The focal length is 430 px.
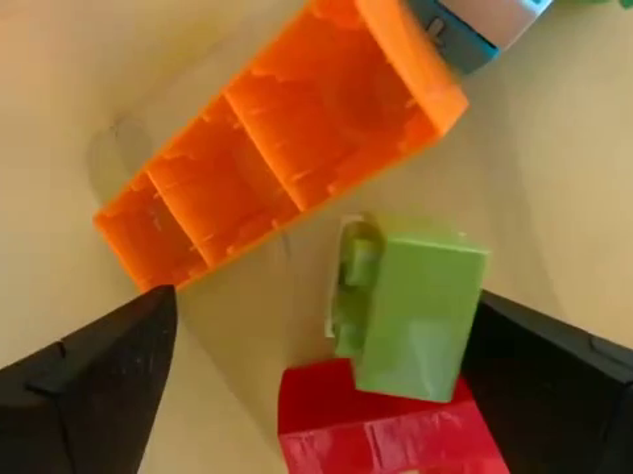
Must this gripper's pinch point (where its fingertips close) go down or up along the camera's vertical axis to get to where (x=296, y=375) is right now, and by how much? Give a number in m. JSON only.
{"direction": "down", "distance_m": 0.027}

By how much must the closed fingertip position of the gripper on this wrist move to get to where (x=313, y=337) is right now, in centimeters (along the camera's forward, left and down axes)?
(3.7, 0.2, 1.6)

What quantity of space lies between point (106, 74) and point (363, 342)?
12.0cm

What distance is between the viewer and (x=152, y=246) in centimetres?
11.9

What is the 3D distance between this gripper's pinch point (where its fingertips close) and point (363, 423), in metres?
0.032

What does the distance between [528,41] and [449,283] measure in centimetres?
9.3

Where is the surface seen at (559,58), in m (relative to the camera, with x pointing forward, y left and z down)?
(0.136, -0.074, -0.054)

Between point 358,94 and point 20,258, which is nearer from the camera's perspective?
point 358,94

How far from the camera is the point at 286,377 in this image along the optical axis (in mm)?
141

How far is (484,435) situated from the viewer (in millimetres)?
112

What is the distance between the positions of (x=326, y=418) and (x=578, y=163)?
109 mm

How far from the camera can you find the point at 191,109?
13.8 centimetres

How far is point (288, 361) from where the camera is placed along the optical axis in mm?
148

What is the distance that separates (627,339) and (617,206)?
0.142ft

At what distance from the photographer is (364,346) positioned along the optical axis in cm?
8.9

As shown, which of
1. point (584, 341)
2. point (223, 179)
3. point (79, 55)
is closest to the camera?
point (584, 341)

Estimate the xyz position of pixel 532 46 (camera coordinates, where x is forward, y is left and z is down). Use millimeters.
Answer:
(136, -65, -58)

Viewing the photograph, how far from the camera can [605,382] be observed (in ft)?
0.212

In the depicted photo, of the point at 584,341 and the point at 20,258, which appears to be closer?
the point at 584,341

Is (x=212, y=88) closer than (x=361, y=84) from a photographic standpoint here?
No

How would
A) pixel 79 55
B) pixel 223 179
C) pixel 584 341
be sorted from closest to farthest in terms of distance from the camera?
pixel 584 341 < pixel 223 179 < pixel 79 55

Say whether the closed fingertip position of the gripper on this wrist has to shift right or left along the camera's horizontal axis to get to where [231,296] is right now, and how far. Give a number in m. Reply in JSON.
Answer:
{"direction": "left", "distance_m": 0.030}

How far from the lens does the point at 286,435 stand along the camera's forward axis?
0.367ft

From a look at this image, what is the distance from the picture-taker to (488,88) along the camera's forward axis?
0.450ft

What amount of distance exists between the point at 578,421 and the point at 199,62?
134mm

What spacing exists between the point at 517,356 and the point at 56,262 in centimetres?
14.4

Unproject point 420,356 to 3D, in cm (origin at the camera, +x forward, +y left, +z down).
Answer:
(8.9, -2.1, 2.4)
